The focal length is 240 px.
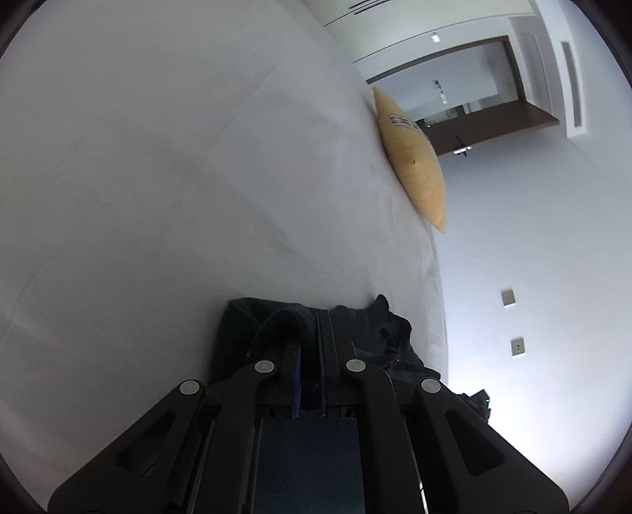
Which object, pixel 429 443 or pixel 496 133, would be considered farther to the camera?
pixel 496 133

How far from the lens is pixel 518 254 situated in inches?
56.10

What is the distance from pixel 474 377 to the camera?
1281mm

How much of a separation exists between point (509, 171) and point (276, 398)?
9.058ft

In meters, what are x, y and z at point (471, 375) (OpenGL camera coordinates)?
(1.145, -0.833, -1.301)

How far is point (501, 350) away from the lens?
1.232 meters

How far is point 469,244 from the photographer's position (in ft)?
5.809

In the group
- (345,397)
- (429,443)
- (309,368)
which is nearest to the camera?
(429,443)

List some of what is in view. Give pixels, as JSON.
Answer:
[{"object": "dark garment", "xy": [371, 329]}, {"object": "yellow cushion", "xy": [410, 158]}, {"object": "dark-framed doorway", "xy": [474, 91]}, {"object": "white bed", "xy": [158, 178]}]

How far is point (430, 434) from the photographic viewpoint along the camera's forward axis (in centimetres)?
4.8

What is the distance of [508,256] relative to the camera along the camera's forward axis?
1484mm

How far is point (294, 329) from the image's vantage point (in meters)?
0.098

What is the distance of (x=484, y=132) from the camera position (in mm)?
1892

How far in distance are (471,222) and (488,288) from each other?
0.648m

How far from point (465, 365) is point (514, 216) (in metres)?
1.330

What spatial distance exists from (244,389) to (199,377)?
7.9 cm

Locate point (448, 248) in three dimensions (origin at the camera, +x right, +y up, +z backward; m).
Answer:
(1.208, 0.081, -1.885)
